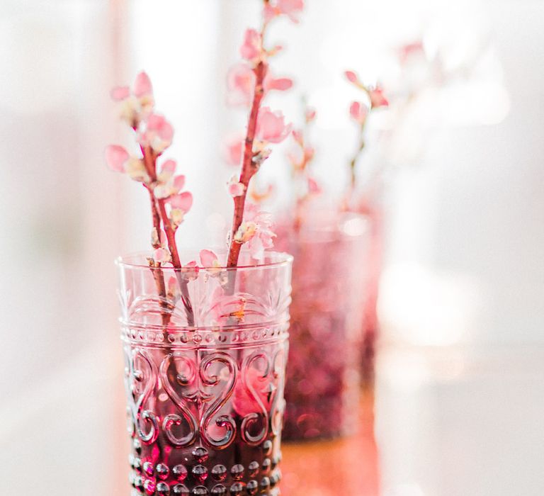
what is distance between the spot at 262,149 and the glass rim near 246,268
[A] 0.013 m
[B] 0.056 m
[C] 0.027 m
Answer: B
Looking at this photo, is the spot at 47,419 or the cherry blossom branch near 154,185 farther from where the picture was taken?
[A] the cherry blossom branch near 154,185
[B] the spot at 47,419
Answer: B
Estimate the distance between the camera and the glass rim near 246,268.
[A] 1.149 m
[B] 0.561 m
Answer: B
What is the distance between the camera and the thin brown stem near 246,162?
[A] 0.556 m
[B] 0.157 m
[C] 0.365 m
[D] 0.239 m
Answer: A
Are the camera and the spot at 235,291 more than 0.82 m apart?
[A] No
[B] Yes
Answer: A
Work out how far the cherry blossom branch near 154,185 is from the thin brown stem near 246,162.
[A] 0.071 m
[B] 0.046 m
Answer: B
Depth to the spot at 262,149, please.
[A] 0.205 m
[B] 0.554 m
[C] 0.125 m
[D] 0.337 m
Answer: B
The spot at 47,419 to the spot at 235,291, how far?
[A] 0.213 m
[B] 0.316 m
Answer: B
